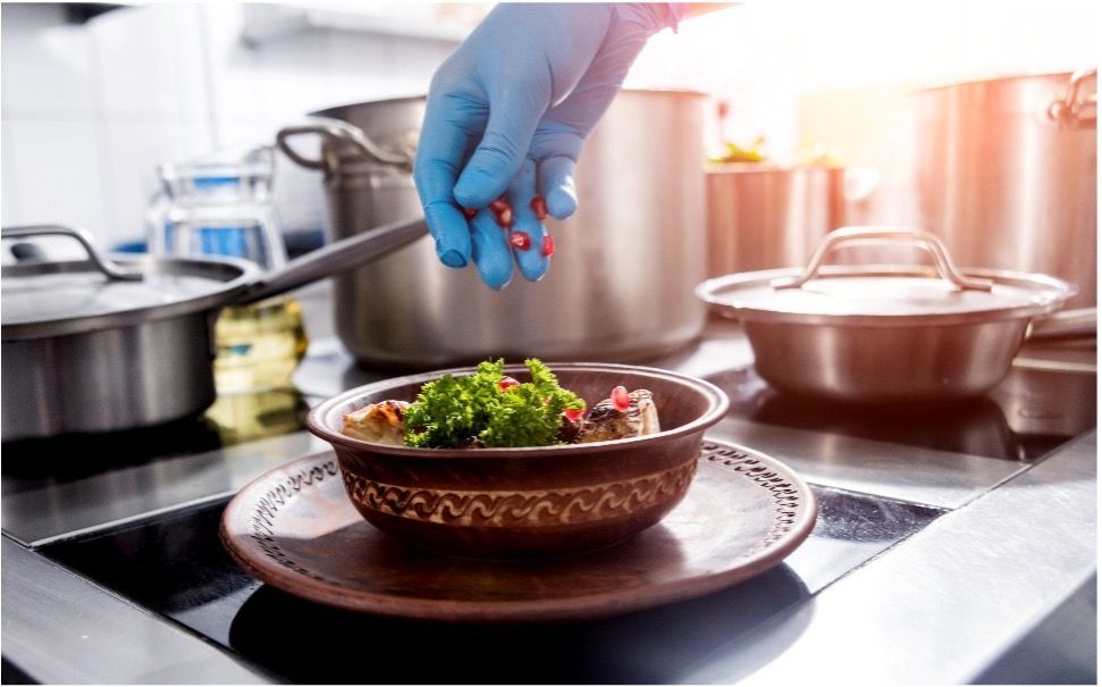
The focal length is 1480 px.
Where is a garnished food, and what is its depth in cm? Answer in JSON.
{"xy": [503, 412], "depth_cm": 71.7}
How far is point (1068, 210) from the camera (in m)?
1.202
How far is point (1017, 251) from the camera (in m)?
1.236
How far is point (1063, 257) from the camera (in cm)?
121.2
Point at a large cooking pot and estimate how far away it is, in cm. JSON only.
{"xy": [585, 277], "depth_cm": 116.4}
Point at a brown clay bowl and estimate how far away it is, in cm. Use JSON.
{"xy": [528, 476], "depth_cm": 67.4}
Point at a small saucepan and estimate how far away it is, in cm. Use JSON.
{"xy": [884, 323], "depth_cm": 95.0}
